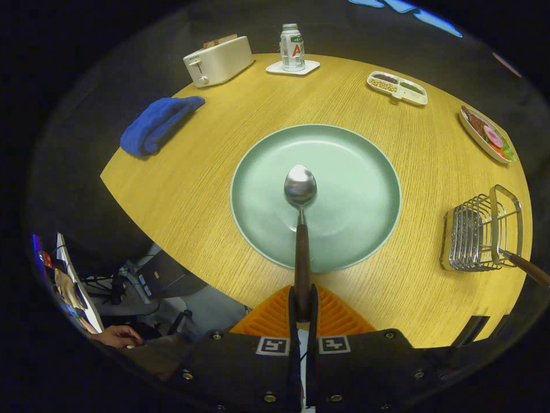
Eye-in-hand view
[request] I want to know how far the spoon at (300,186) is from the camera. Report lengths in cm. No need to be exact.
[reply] 22 cm.
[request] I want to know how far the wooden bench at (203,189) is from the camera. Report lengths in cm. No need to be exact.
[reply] 28 cm.
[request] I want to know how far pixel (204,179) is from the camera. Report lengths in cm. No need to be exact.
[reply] 28 cm.
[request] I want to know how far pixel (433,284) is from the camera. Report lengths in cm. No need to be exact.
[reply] 16 cm.
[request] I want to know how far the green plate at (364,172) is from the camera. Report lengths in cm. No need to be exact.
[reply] 23 cm.
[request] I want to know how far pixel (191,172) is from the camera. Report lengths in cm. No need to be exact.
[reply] 29 cm.
